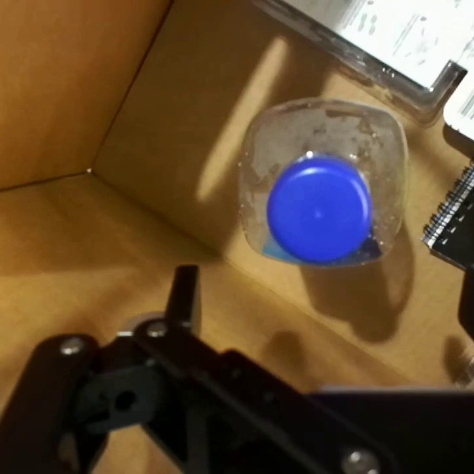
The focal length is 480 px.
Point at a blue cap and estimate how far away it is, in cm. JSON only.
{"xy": [318, 199], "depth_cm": 13.7}
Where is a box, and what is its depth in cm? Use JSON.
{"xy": [34, 122], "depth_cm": 23.6}
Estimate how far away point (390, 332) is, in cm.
31.0
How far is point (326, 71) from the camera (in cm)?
28.3
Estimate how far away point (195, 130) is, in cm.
30.6
